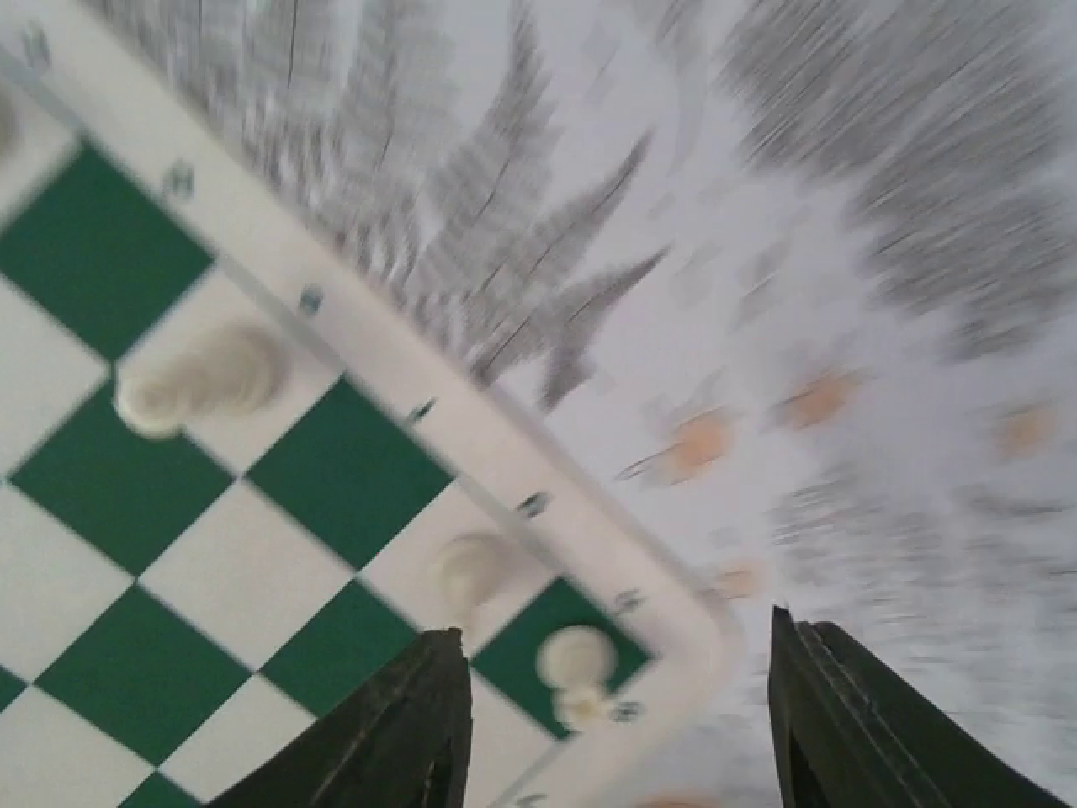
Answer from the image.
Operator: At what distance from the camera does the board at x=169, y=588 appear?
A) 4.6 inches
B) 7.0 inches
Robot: B)
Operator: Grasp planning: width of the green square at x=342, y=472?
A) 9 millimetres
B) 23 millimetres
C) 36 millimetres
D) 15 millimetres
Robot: C)
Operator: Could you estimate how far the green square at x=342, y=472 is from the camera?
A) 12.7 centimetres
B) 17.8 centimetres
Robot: B)
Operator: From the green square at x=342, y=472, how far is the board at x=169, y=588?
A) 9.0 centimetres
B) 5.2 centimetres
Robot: B)
